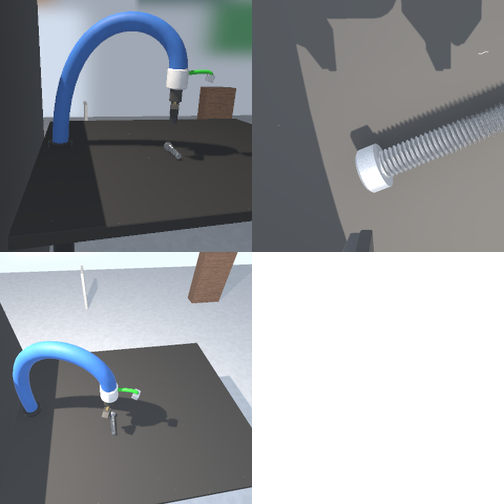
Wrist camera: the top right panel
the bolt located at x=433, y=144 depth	10.1 inches.
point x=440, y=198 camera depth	11.6 inches.
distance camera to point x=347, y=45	10.6 inches.
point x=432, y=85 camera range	10.6 inches.
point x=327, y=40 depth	10.6 inches.
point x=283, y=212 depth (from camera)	12.4 inches.
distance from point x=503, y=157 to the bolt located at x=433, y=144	2.3 inches.
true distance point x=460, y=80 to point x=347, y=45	3.1 inches.
